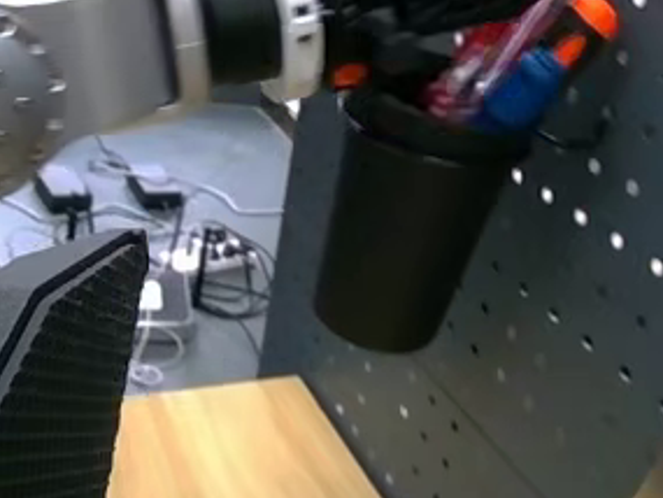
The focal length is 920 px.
pixel (296, 475) distance to camera: 59 centimetres
distance camera to pixel (447, 171): 35 centimetres
which nearer pixel (501, 429) vs pixel (329, 403): pixel (501, 429)
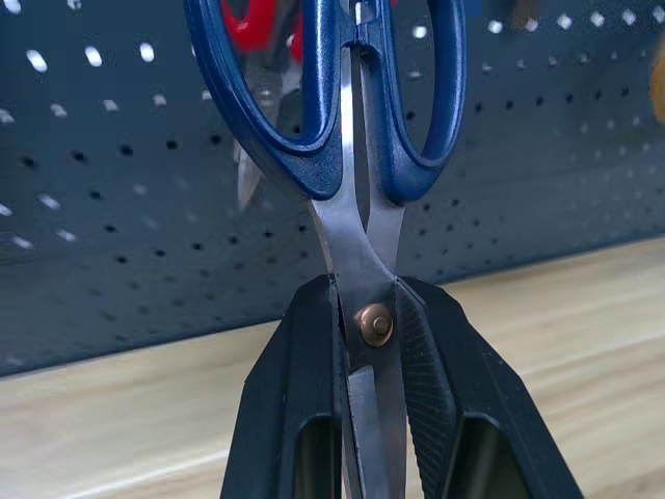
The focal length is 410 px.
the pivot seen at (374, 322) distance to camera: 10 centimetres
distance camera to pixel (297, 305): 9 centimetres
which nearer pixel (589, 95) vs pixel (437, 295): pixel (437, 295)
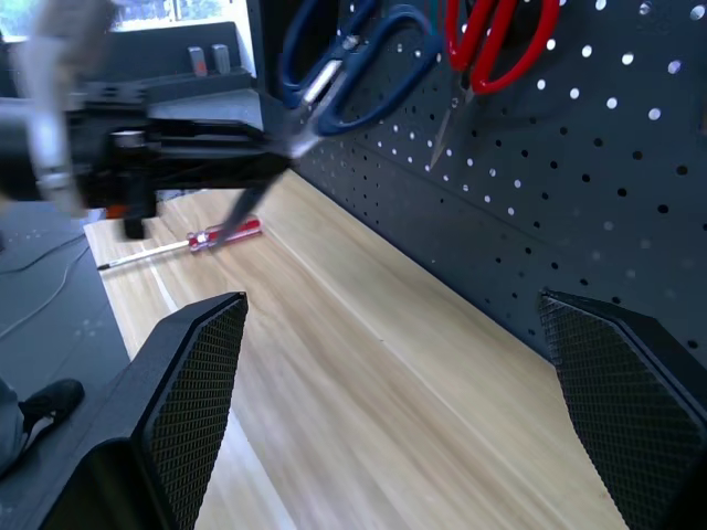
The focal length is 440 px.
pixel (641, 64) distance to camera: 23 centimetres
distance camera to pixel (687, 328): 27 centimetres
which nearer pixel (146, 257) vs pixel (415, 347): pixel (415, 347)
